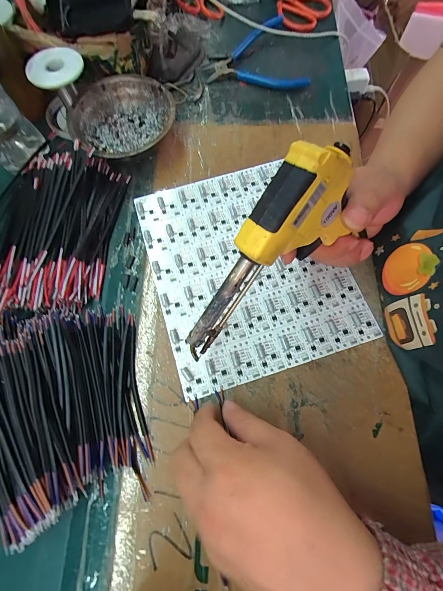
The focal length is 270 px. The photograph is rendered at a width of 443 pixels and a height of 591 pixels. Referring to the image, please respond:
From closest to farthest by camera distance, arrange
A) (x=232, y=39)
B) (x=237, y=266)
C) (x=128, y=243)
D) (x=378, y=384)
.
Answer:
1. (x=237, y=266)
2. (x=378, y=384)
3. (x=128, y=243)
4. (x=232, y=39)

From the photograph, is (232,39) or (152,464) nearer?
(152,464)

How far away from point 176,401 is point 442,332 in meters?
0.226

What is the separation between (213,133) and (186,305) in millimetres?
238

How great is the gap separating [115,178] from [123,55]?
154 mm

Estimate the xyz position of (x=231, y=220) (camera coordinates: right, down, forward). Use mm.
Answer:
(12, -87, 318)

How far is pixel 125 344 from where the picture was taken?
0.901 feet

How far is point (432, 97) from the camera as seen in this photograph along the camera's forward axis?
0.284 m

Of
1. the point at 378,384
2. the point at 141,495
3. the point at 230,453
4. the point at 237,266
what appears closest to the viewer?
the point at 230,453

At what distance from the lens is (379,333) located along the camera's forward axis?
0.272 meters

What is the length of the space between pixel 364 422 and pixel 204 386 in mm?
150

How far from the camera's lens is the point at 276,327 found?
0.279m

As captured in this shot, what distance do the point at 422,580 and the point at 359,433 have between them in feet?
0.372

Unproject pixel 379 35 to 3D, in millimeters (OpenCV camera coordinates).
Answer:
(292, -479, 506)

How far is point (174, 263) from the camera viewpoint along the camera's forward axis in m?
0.303

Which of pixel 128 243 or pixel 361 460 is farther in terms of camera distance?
pixel 128 243

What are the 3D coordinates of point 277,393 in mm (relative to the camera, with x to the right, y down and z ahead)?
(53, 93, 260)

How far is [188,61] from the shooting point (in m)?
0.396

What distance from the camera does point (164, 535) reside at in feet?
0.740

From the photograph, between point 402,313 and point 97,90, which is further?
point 97,90

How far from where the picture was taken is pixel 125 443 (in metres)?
0.241

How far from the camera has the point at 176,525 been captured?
22.8cm

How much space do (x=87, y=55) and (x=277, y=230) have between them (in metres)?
0.369
